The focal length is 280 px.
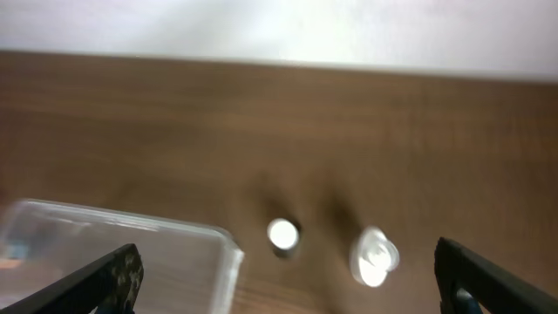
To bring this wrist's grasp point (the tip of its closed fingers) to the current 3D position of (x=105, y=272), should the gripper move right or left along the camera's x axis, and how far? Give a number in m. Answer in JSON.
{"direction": "left", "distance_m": 0.043}

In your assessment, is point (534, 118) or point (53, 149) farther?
point (53, 149)

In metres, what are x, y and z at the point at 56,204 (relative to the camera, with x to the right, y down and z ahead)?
(-0.324, 0.071, 0.411)

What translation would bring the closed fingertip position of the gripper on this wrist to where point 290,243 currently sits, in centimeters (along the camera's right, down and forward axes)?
(1.6, 6.3, 22.2)

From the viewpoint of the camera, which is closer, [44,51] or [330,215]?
[330,215]

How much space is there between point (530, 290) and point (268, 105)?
1.574 feet

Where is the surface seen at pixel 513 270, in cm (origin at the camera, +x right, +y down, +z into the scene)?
(31.8, 15.4, 37.7)

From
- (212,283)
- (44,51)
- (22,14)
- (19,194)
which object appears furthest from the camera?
(44,51)

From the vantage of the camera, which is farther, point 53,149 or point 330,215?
point 53,149

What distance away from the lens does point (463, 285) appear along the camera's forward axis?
7.6 cm

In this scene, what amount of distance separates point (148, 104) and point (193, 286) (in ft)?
1.15

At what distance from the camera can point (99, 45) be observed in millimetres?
601

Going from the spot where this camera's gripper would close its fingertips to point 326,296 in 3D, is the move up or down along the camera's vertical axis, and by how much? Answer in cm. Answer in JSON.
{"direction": "down", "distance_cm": 16.0}

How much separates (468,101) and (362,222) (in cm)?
28.3

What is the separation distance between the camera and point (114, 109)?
1.833 ft

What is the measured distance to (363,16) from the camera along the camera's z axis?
42.7cm

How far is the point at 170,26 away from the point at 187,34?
3.2cm

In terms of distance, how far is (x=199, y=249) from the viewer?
0.44 metres

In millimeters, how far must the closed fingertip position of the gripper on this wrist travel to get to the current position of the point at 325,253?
343

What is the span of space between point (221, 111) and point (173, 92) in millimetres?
112

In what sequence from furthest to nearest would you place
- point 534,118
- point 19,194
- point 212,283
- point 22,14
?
point 22,14
point 19,194
point 534,118
point 212,283

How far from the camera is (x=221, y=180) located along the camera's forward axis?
47.5 centimetres

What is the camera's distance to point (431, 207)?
42.0cm

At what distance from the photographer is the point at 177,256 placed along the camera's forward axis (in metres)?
0.43

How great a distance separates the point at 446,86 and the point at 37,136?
78.2 cm

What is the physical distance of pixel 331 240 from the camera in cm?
41.8

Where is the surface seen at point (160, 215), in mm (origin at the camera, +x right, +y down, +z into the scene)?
(-190, 97, 464)
